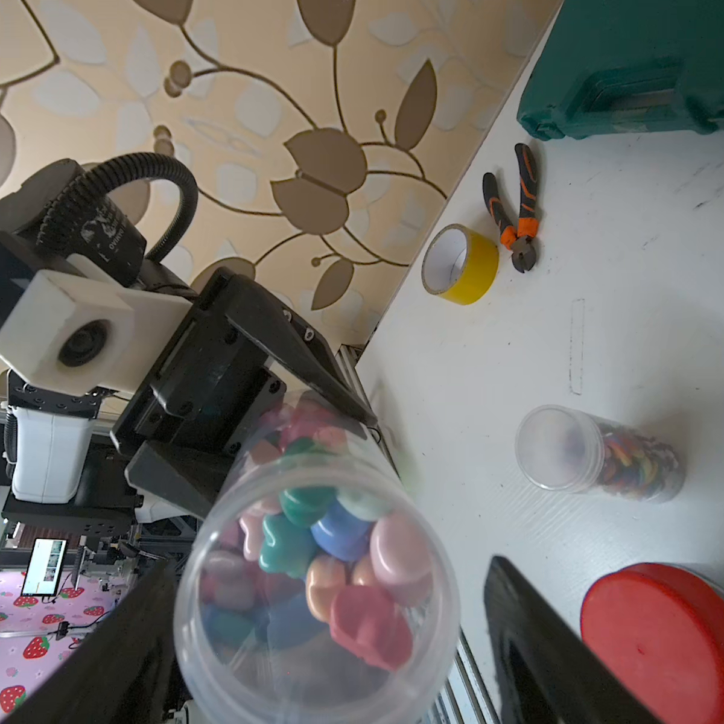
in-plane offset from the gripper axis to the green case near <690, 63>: 27.7 cm right, 13.5 cm up.
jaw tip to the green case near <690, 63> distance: 43.3 cm.
